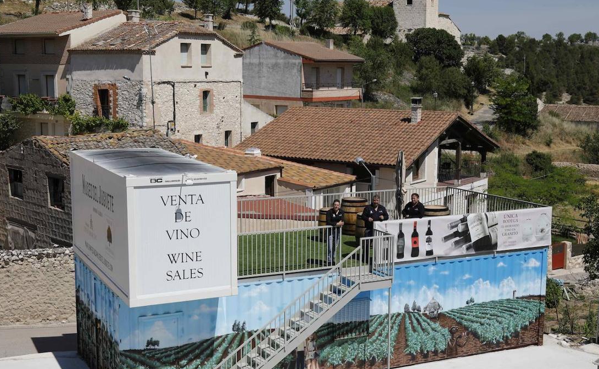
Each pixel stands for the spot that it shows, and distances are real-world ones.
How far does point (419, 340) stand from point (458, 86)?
186ft

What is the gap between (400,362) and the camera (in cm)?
1810

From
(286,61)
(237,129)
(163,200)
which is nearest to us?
(163,200)

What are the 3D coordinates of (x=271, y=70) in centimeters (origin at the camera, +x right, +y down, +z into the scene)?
(-189, -770, 5068)

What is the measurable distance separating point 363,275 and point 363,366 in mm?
2407

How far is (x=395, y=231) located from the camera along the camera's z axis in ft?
56.0

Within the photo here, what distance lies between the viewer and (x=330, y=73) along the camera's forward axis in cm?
5276

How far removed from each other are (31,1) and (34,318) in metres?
56.5

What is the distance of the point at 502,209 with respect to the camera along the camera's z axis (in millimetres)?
20623

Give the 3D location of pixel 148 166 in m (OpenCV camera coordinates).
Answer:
(-2.93, -0.35, 14.61)

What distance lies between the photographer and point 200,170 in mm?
14291

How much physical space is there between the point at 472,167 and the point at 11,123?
926 inches

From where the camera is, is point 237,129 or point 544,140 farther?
point 544,140

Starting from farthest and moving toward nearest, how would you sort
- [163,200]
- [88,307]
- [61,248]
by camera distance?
[61,248], [88,307], [163,200]

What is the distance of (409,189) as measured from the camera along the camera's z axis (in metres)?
26.8

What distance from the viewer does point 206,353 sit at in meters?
15.7

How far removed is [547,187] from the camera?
139 feet

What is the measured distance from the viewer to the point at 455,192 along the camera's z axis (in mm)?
21298

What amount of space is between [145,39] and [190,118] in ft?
15.0

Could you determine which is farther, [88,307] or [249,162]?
[249,162]

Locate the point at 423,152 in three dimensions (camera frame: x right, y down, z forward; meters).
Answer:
(4.69, -1.23, 28.63)

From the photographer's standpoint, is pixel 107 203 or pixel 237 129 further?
pixel 237 129

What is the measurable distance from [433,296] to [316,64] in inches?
1365
